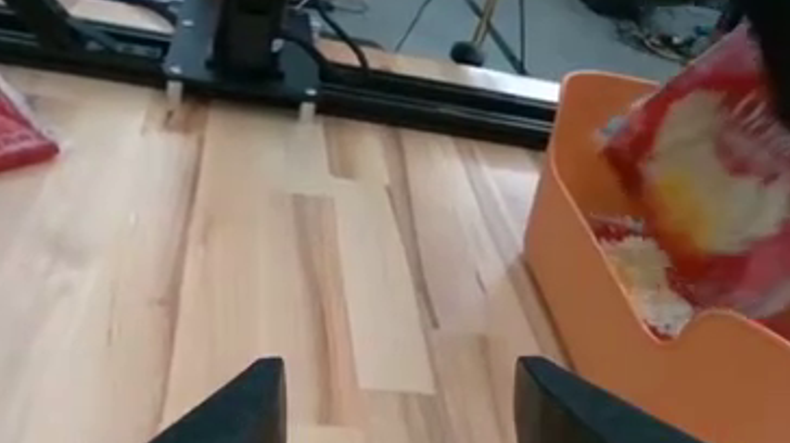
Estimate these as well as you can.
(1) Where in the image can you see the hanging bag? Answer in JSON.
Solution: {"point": [741, 161]}
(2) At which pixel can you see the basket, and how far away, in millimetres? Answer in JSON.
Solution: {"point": [782, 378], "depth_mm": 260}
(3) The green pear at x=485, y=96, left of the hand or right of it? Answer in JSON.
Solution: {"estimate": null}
